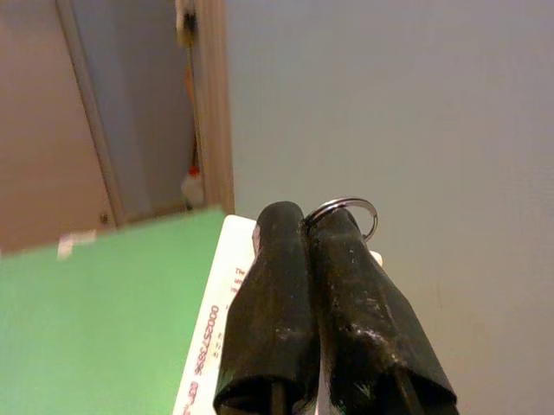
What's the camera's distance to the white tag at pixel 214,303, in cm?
10.3
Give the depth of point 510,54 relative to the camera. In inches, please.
6.9
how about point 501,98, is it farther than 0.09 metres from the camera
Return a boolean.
True
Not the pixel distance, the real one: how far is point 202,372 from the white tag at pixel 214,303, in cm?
1.8
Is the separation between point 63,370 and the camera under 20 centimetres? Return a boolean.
False
